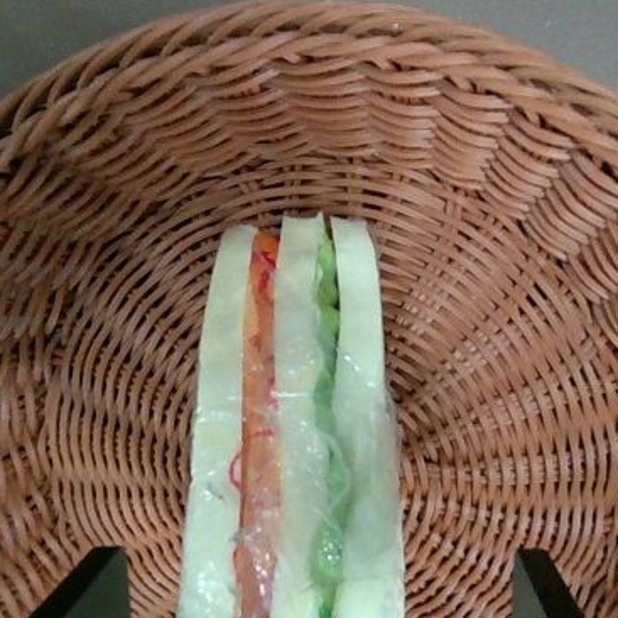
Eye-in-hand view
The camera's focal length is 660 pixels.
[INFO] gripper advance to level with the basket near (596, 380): 65 millimetres.
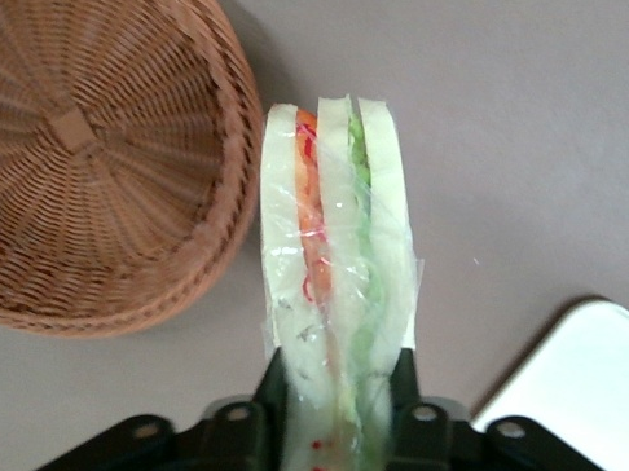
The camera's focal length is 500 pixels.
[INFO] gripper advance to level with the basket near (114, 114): 221 millimetres.
